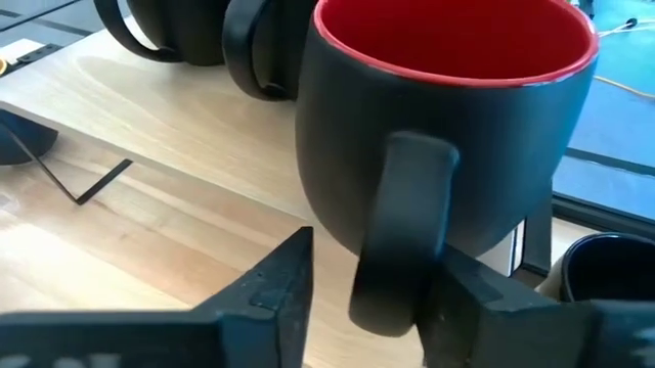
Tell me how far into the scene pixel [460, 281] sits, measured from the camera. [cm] Its depth is about 6.9cm.
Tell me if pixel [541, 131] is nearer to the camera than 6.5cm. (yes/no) no
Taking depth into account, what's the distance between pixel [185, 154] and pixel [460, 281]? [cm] ~19.5cm
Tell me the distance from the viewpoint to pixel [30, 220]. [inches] That's 14.2in.
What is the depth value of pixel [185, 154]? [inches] Around 8.6in.
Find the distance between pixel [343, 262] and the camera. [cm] About 32.8cm.
